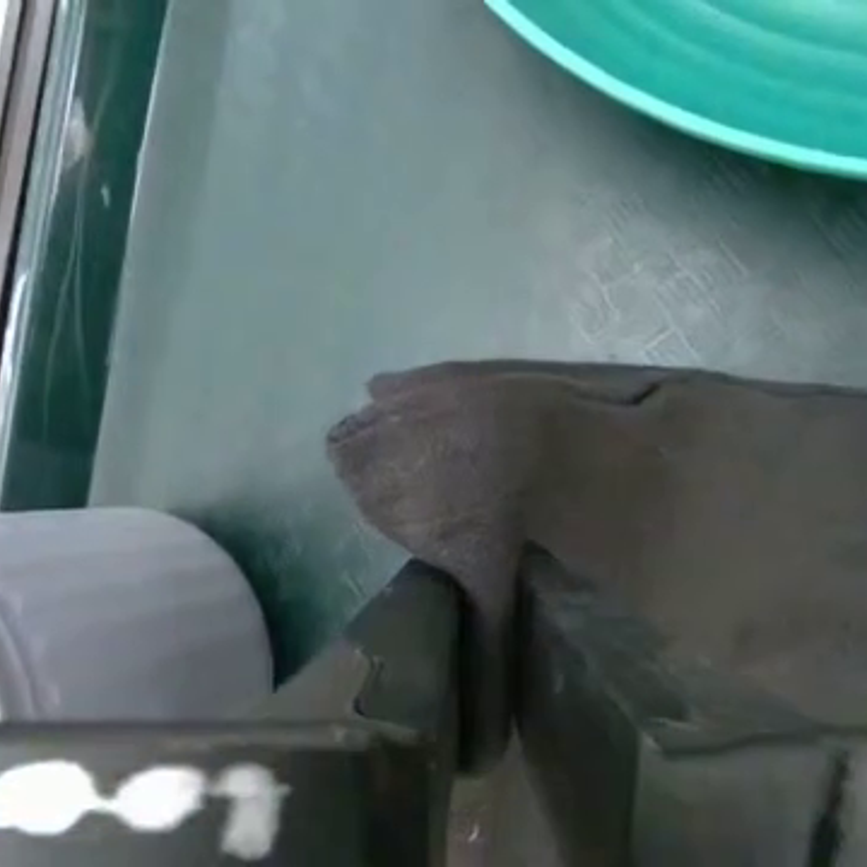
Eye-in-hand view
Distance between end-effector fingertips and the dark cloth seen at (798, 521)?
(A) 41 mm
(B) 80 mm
B
